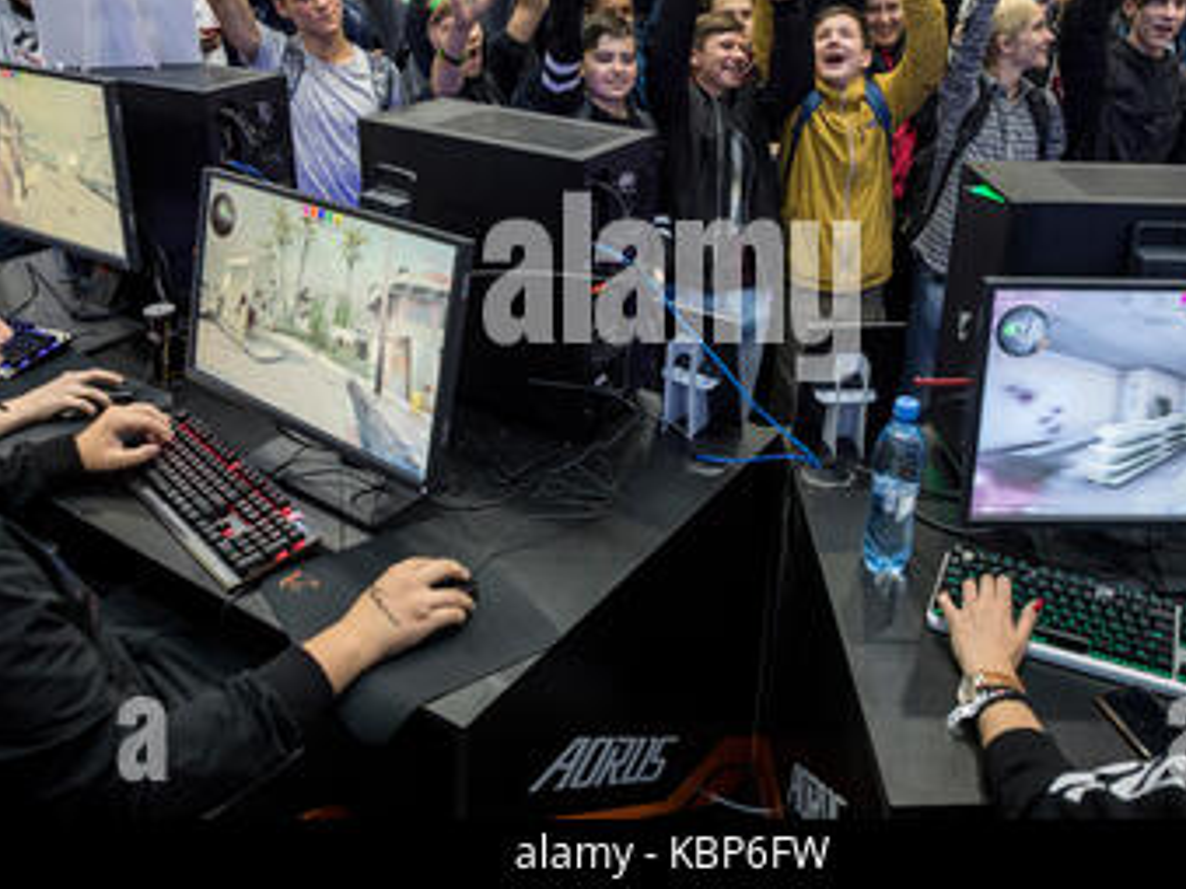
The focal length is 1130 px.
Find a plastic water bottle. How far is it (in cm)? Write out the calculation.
Pixel: (893, 491)
Opposite edges: (883, 575), (907, 397)
Apparent span = sqrt((907 - 883)^2 + (575 - 397)^2) = 180 px
Actual span: about 22.6 cm
Distance from the camera = focal length * actual span / apparent span = 1130 * 22.6 / 180 = 141.9 cm
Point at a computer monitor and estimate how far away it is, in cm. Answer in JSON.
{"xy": [1184, 400], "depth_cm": 138.5}
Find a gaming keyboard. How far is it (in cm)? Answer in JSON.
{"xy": [1135, 631], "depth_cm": 127.7}
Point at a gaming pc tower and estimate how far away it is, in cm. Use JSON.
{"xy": [1114, 232], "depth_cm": 144.9}
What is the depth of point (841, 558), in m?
1.451
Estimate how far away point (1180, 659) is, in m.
1.245
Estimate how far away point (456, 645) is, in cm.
126.7
